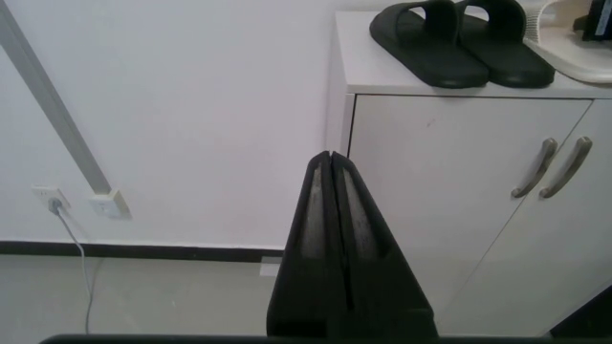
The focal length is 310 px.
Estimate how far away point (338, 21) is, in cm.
44.4
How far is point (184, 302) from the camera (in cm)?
87.8
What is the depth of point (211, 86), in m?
0.588
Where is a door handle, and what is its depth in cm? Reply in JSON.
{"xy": [583, 143], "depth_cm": 33.0}
